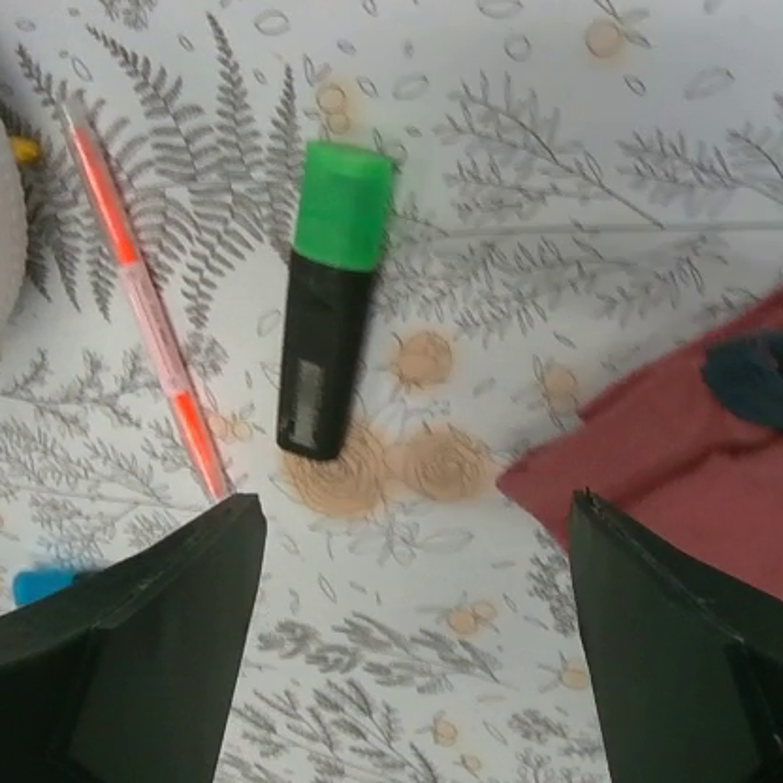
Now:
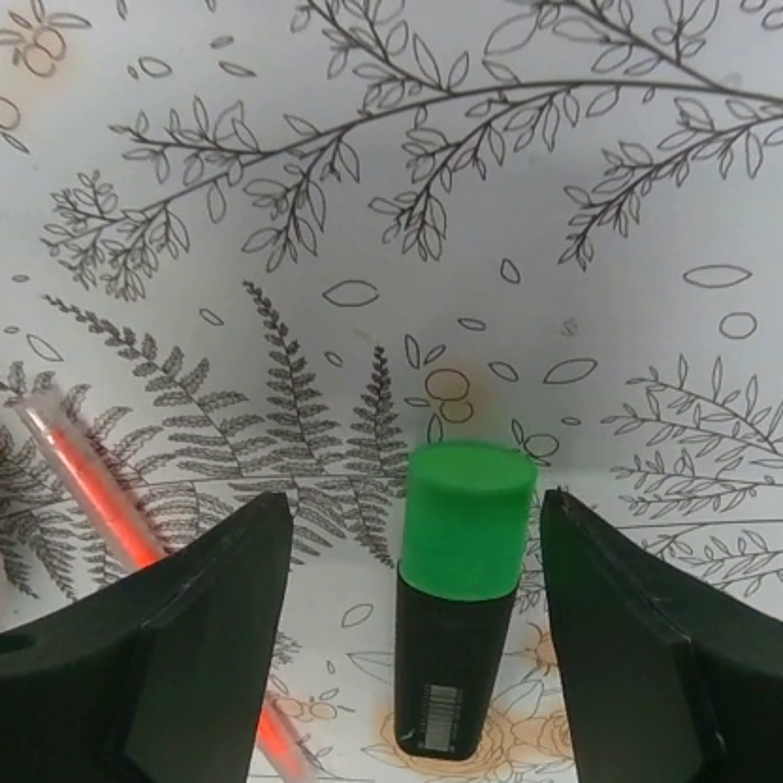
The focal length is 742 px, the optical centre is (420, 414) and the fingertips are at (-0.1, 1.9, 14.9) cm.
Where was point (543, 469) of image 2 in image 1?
[397, 176]
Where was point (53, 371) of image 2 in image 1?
[85, 89]
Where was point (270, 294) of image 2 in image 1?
[222, 24]
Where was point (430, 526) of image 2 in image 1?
[307, 197]
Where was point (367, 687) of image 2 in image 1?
[275, 403]
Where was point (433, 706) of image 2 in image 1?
[302, 388]
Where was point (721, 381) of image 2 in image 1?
[511, 95]
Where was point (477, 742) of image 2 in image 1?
[339, 448]
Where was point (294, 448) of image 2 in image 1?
[232, 156]
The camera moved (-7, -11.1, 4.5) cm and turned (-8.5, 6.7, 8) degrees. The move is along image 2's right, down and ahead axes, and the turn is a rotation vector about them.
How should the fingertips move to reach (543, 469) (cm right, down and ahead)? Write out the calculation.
Same point in image 1: (397, 176)
Lens distortion: small
Corrected for the turn = (397, 176) rotated by (8.5, -6.7, -8) degrees = (262, 56)
Parallax in y = 56 - 469 = -413 px
Pixels from centre = 56 - 414 = -358 px
Depth = (focal length · move down - pixels from centre · move ahead) / parallax = (742 · (-11.1) - (-358) · 4.5) / (-413) = (-8236.2 - (-1611)) / (-413) = -6625.2 / (-413) = 16.0 cm
Right of the camera = (x - centre x) · depth / focal length = (543 - 420) · 16.0 / 742 = 2.7 cm
Down from the camera = (y - centre y) · depth / focal length = (469 - 414) · 16.0 / 742 = 1.2 cm
Offset = (right, down, depth) - fingertips = (2.7, 1.2, 16.0) - (-0.1, 1.9, 14.9) = (2.8, -0.7, 1.1) cm
Between the fingers? maybe
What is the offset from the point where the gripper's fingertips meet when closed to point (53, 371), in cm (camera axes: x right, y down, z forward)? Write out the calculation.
Same point in image 1: (85, 89)
Lens distortion: small
Corrected for the turn = (85, 89) rotated by (8.5, -6.7, -8) degrees = (-117, -15)
Parallax in y = -15 - 371 = -386 px
Pixels from centre = -15 - 414 = -429 px
Depth = (focal length · move down - pixels from centre · move ahead) / parallax = (742 · (-11.1) - (-429) · 4.5) / (-386) = (-8236.2 - (-1930.5)) / (-386) = -6305.7 / (-386) = 16.3 cm
Right of the camera = (x - centre x) · depth / focal length = (53 - 420) · 16.3 / 742 = -8.1 cm
Down from the camera = (y - centre y) · depth / focal length = (371 - 414) · 16.3 / 742 = -0.9 cm
Offset = (right, down, depth) - fingertips = (-8.1, -0.9, 16.3) - (-0.1, 1.9, 14.9) = (-8.0, -2.8, 1.4) cm
Between the fingers? no
